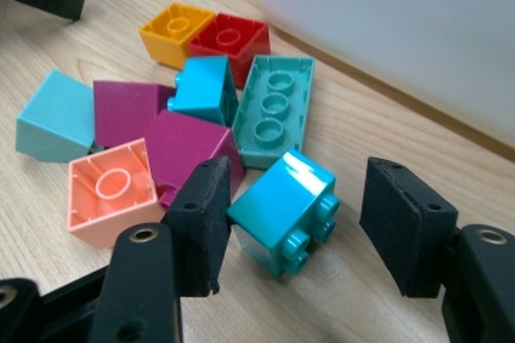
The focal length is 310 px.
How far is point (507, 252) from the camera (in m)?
0.061
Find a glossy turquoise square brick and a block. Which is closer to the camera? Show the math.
Glossy turquoise square brick: at (55, 119), depth: about 13.6 cm
Block: at (282, 212), depth: about 8.6 cm
Depths: 8.6 < 13.6
Answer: block
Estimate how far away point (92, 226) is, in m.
0.106
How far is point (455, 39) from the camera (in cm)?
10.9
